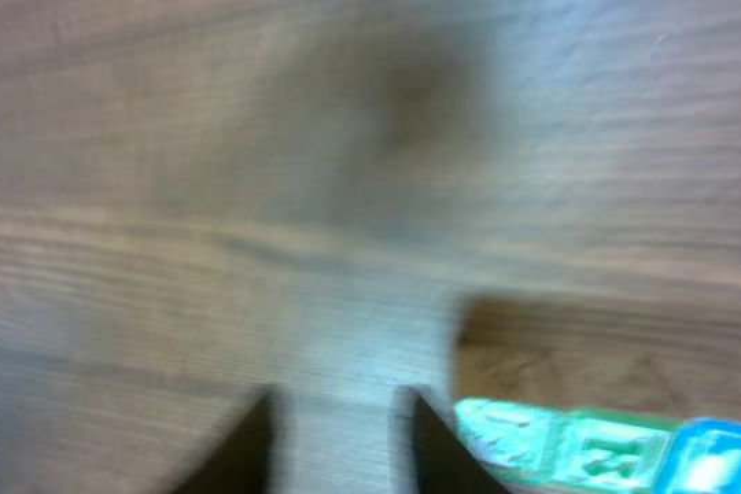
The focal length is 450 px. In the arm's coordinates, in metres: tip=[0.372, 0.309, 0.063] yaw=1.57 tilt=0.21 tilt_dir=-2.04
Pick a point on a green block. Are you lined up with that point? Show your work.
Green block: pixel (615, 443)
Going straight down, the gripper lands at: (375, 279)
Offset right in the image ≈ 0.074 m
Offset up in the image ≈ -0.032 m
Image right, in the arm's axes = (cos(yaw), sin(yaw)) = (cos(1.57), sin(1.57)) = (0.001, 1.000)
Image up, in the arm's axes = (-sin(yaw), cos(yaw)) = (-1.000, 0.001)
Move = offset right × image right + offset up × image up = 0.074 × (0.001, 1.000) + (-0.032) × (-1.000, 0.001) = (0.032, 0.074) m
Goal = tip + move = (0.372, 0.309) + (0.032, 0.074) = (0.404, 0.383) m
Distance to move = √(0.032² + 0.074²) = 0.081 m
Lined up (within 0.02 m)? 0.081 ≥ 0.02, so no
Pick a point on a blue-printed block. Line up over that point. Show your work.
Blue-printed block: pixel (725, 453)
Going straight down, the gripper lands at: (375, 279)
Offset right in the image ≈ 0.100 m
Offset up in the image ≈ -0.029 m
Image right, in the arm's axes = (cos(yaw), sin(yaw)) = (cos(1.57), sin(1.57)) = (0.001, 1.000)
Image up, in the arm's axes = (-sin(yaw), cos(yaw)) = (-1.000, 0.001)
Move = offset right × image right + offset up × image up = 0.100 × (0.001, 1.000) + (-0.029) × (-1.000, 0.001) = (0.029, 0.100) m
Goal = tip + move = (0.372, 0.309) + (0.029, 0.100) = (0.401, 0.409) m
Distance to move = √(0.029² + 0.100²) = 0.104 m
Lined up to begin with (within 0.02 m)? 0.104 ≥ 0.02, so no
